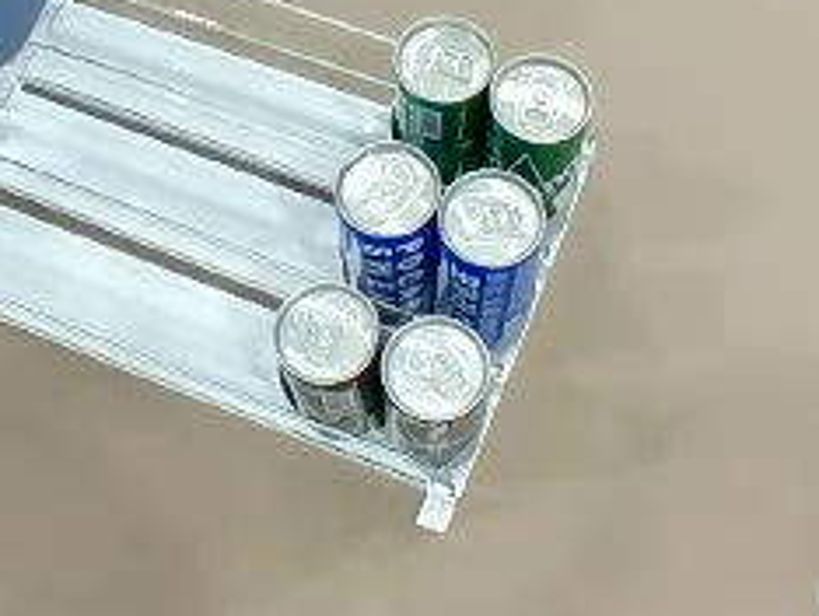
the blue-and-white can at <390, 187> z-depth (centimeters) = 60.5
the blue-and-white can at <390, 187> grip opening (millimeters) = 43
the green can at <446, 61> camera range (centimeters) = 62.9
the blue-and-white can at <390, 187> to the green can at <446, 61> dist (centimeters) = 7.7
